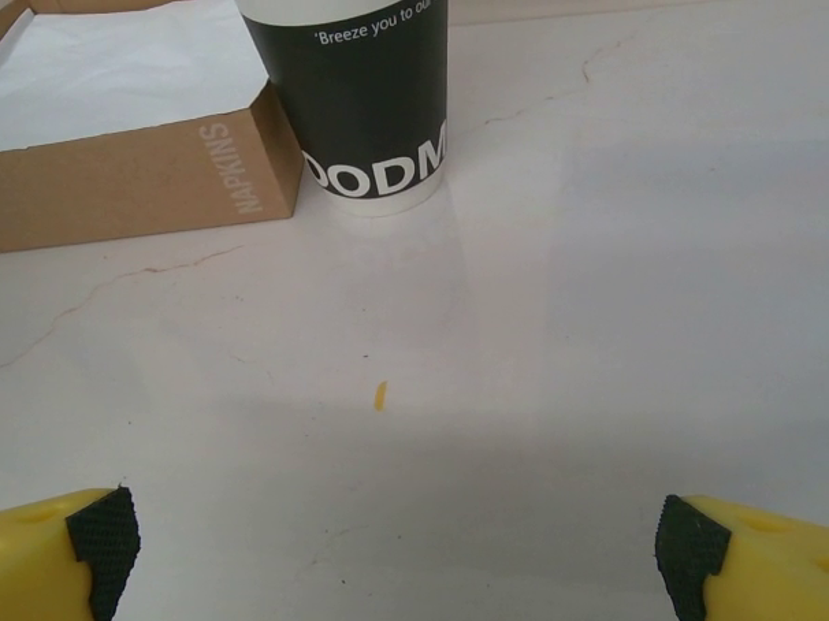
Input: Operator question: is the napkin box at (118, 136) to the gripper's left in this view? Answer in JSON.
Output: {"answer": true}
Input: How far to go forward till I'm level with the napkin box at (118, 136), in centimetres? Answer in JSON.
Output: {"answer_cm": 17.2}
